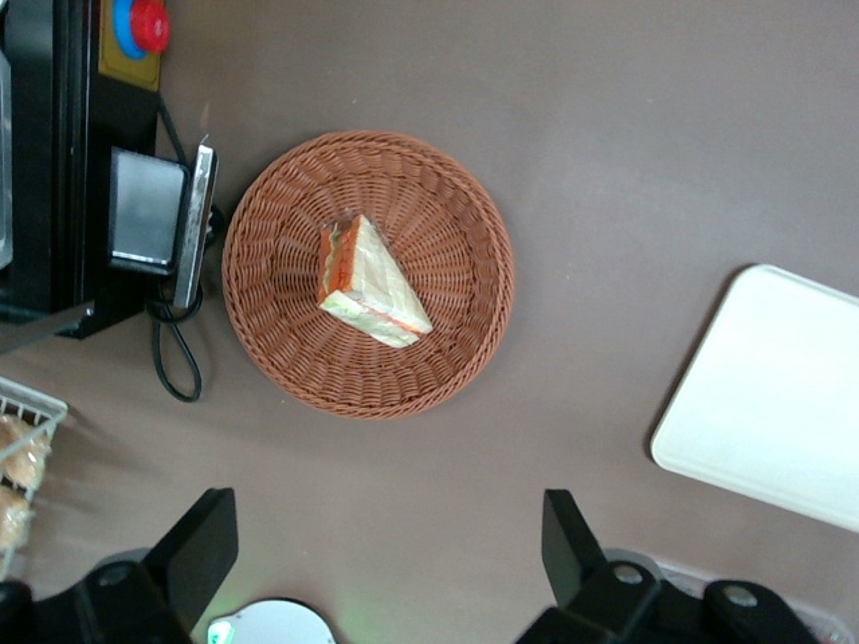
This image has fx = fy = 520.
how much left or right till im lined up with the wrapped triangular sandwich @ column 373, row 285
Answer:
1.6 inches left
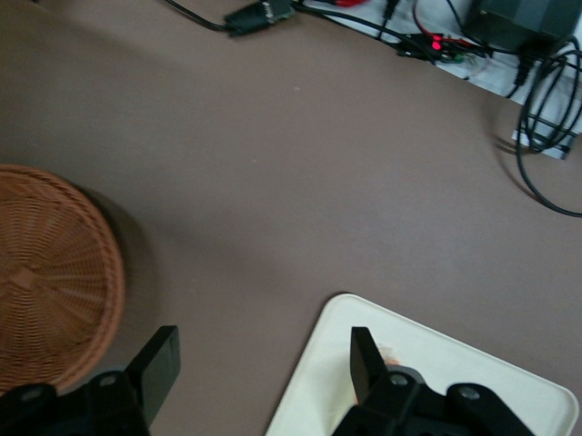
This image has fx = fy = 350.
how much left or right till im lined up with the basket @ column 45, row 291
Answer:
12.4 inches left
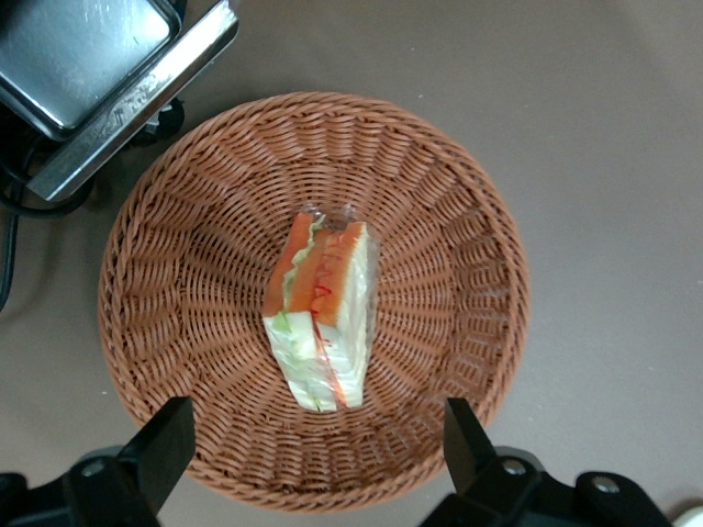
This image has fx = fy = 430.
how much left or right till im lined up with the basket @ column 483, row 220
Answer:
4.1 inches right
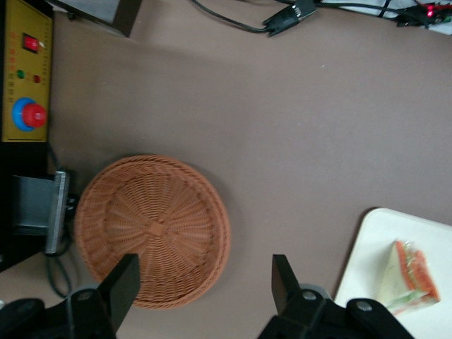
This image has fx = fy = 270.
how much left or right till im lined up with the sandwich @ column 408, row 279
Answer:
12.4 inches right
